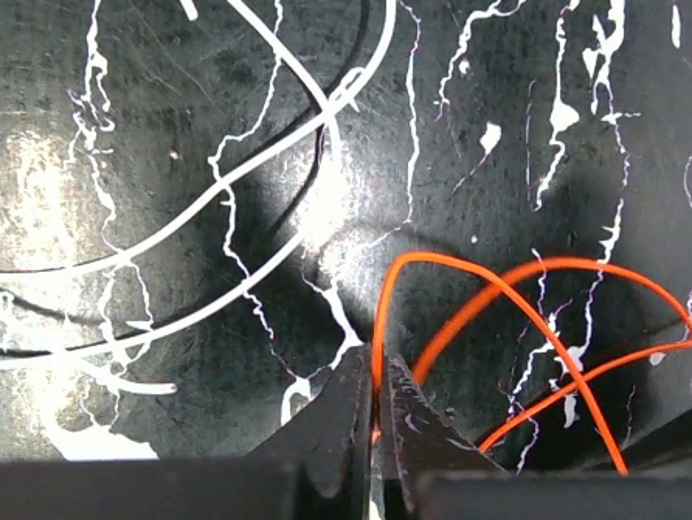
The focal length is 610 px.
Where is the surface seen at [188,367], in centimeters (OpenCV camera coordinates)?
(-3.8, 2.6, 14.7)

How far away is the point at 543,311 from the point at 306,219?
2.85 inches

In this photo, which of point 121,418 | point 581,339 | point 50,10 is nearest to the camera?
point 50,10

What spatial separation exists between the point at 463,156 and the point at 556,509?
127 millimetres

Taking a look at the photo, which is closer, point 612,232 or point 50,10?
point 50,10

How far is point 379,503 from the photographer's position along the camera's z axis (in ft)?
0.325

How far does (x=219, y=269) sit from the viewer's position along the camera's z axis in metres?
0.143

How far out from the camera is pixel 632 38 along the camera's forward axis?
15.4 cm

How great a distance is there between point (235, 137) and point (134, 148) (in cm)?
2.1

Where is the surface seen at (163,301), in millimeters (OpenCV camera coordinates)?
(-42, 10, 142)

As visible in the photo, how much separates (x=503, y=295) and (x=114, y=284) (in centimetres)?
9.8

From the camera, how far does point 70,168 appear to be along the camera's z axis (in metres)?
0.132

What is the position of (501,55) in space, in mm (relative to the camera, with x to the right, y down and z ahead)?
(38, -50, 147)

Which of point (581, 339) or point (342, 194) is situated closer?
point (342, 194)

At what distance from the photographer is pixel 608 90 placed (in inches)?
6.13

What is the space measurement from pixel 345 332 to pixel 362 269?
0.056 feet

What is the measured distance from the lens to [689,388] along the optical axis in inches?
7.34

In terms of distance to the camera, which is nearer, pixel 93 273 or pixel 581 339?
pixel 93 273

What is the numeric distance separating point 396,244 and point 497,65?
50mm

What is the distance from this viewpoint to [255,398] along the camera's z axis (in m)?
0.153

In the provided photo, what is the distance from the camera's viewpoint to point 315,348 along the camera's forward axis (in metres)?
0.153

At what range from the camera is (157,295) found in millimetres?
142

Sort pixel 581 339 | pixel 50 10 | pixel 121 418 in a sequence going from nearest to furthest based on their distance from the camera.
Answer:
1. pixel 50 10
2. pixel 121 418
3. pixel 581 339
